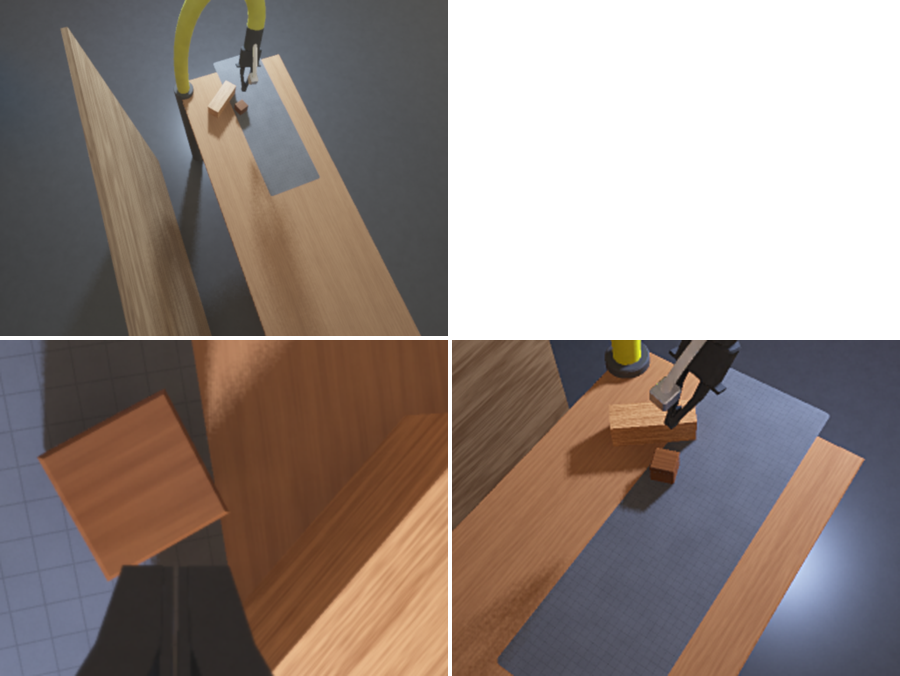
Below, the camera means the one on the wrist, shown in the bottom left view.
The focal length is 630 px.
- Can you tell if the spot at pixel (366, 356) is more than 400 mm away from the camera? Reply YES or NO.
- NO
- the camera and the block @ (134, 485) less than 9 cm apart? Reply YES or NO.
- NO
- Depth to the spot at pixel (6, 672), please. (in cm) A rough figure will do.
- 22 cm
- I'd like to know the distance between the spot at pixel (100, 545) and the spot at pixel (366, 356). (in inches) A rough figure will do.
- 5 in
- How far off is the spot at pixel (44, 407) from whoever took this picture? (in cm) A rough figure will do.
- 21 cm
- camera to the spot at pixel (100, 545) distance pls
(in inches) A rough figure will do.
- 7 in
